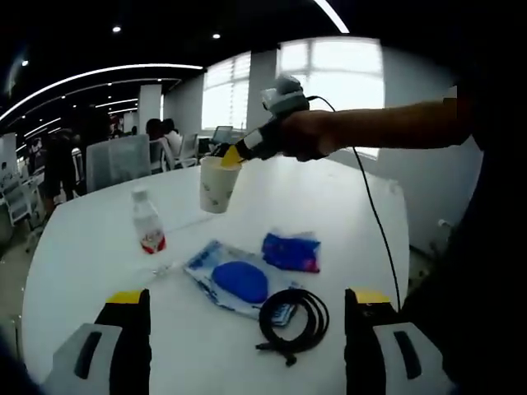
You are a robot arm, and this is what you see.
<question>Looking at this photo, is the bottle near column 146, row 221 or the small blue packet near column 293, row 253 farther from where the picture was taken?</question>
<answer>The small blue packet lies farther out.</answer>
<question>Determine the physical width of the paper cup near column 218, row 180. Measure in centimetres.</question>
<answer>Best guess: 6 cm.</answer>
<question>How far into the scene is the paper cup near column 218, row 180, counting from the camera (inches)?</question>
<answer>About 11 in from the camera.</answer>
